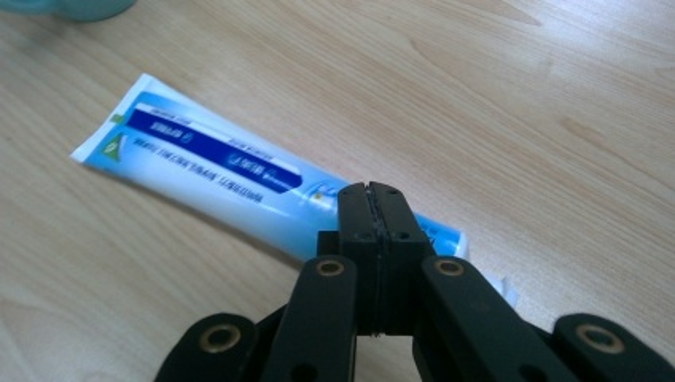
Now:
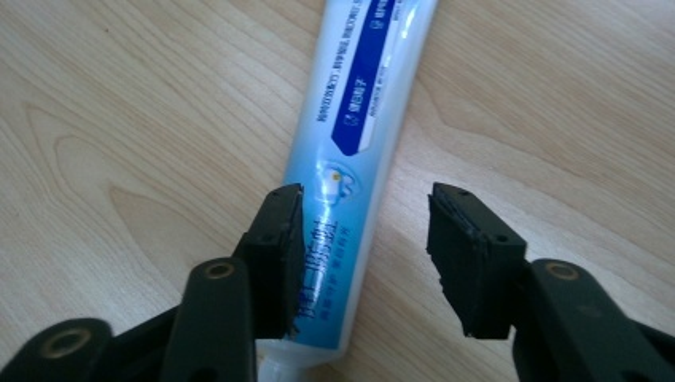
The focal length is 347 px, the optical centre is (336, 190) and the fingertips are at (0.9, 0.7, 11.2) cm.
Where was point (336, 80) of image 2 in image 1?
[226, 179]
